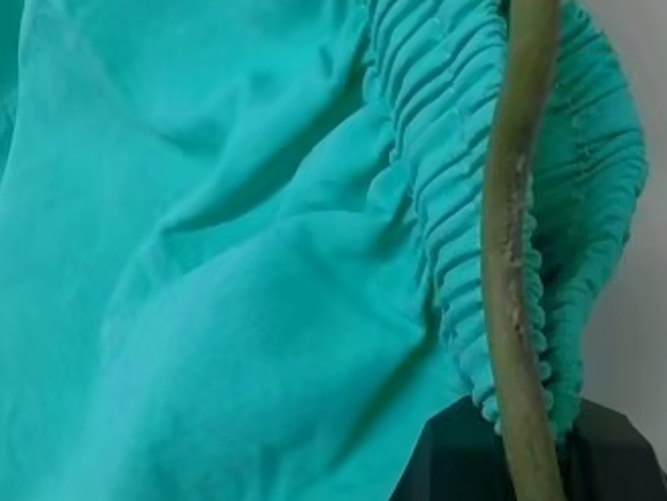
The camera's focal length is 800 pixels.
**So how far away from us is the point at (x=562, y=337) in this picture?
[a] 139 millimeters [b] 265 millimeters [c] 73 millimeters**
c

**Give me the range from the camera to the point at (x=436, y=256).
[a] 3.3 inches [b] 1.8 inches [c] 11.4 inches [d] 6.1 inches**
a

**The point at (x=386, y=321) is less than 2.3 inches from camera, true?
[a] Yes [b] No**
b

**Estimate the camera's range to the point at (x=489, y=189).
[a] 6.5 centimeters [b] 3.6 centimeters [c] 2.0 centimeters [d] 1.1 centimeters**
a

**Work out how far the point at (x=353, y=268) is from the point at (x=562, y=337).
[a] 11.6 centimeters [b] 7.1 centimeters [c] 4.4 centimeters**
c

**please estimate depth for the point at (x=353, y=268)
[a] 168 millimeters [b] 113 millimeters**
b

